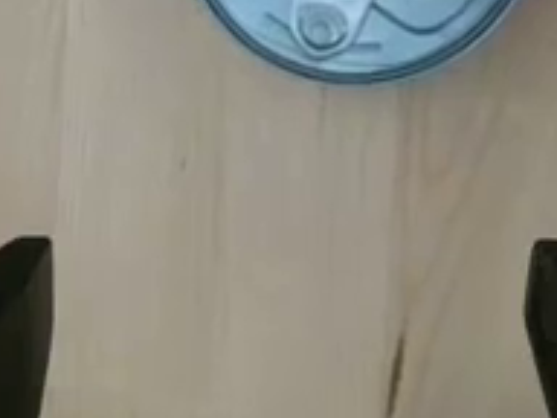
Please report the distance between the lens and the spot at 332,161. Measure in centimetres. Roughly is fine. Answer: Approx. 26 centimetres
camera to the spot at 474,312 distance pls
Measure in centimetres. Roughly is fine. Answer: Approx. 26 centimetres
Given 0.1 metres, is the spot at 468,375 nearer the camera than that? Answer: No
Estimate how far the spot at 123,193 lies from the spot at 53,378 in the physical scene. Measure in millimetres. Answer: Approx. 59 millimetres
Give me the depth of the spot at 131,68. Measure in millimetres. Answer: Approx. 261 millimetres
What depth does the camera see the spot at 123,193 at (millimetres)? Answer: Approx. 265 millimetres
